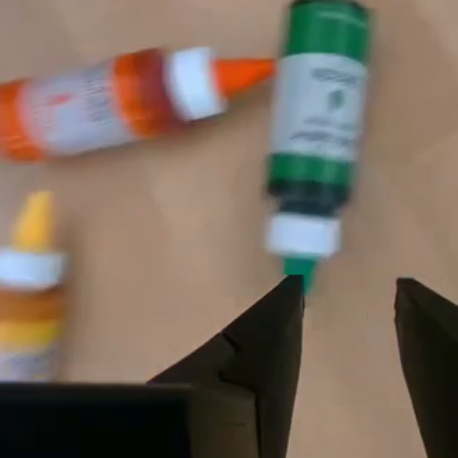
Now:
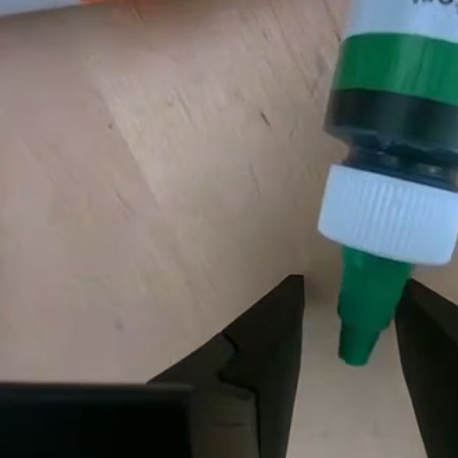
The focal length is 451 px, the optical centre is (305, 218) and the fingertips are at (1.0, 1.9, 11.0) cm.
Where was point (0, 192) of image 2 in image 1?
[100, 242]
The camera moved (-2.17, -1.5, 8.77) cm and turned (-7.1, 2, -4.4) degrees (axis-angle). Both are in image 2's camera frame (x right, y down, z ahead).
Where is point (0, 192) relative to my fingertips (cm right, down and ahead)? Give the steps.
In image 1: (100, 242)
Lens distortion: small
With the camera's turn undone = (100, 242) rotated by (7.1, -2, 4.4) degrees = (81, 169)
Shift in x = 81 − 0 = 81 px
Pixels from centre = 81 − 305 = -224 px
Depth = (focal length × move right − pixels from centre × move ahead) / shift = (451 × (-2.17) − (-224) × 8.77) / 81 = (-978.67 − (-1964.48)) / 81 = 985.81 / 81 = 12.2 cm
Right of the camera = (x − centre x) × depth / focal length = (0 − 305) × 12.2 / 451 = -8.3 cm
Down from the camera = (y − centre y) × depth / focal length = (192 − 218) × 12.2 / 451 = -0.7 cm
Offset = (right, down, depth) − fingertips = (-8.3, -0.7, 12.2) − (1.0, 1.9, 11.0) = (-9.3, -2.6, 1.2) cm
Between the fingers? no
